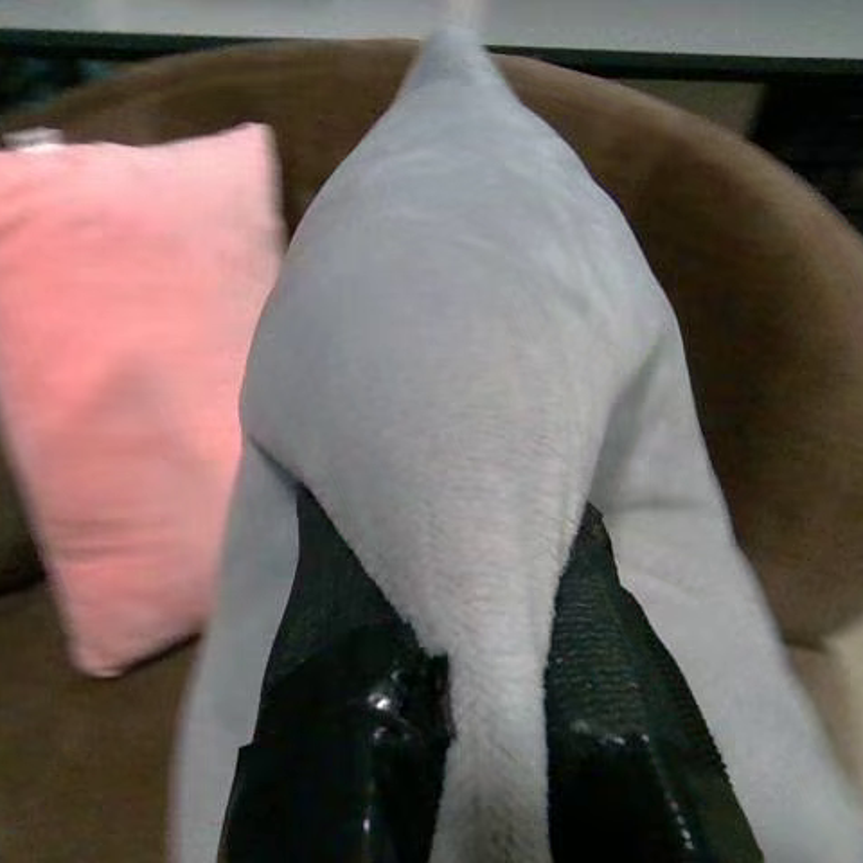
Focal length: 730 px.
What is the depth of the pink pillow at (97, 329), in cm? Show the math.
Physical size: about 37.3 cm
Opposite edges: (85, 145), (121, 668)
Apparent size = sqrt((121 - 85)^2 + (668 - 145)^2) = 524 px
Distance = focal length * physical size / apparent size = 730 * 37.3 / 524 = 52.0 cm
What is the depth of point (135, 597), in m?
0.51
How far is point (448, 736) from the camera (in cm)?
5.6
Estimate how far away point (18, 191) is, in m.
0.49
